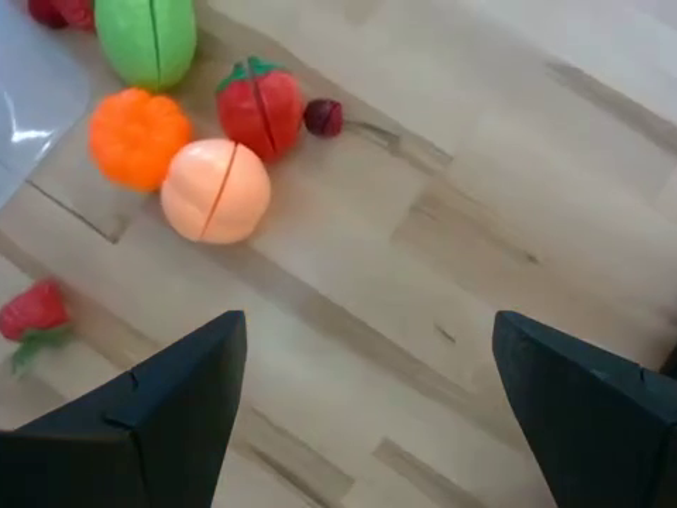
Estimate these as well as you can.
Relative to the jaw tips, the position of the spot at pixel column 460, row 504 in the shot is lower.
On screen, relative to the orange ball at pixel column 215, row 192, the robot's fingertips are lower.
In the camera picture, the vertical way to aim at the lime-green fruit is up.
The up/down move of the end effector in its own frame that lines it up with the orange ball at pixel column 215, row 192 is 9 mm up.
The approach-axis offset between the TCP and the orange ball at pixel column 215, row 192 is 109 mm.
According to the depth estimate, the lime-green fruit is 221 mm from the camera.
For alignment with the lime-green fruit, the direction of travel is left.
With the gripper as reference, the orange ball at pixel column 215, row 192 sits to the left.
